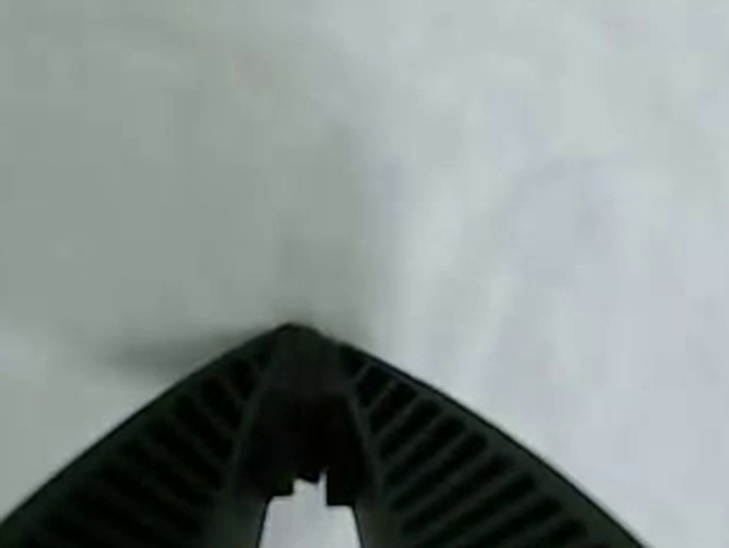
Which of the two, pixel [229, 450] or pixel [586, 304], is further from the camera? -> Pixel [586, 304]
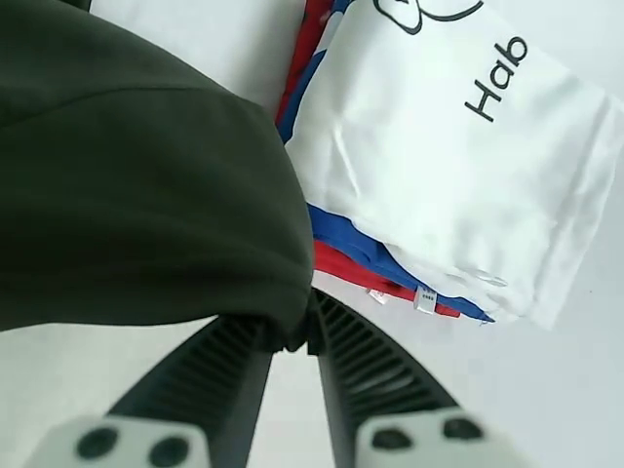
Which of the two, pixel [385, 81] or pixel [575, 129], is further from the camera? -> Pixel [575, 129]
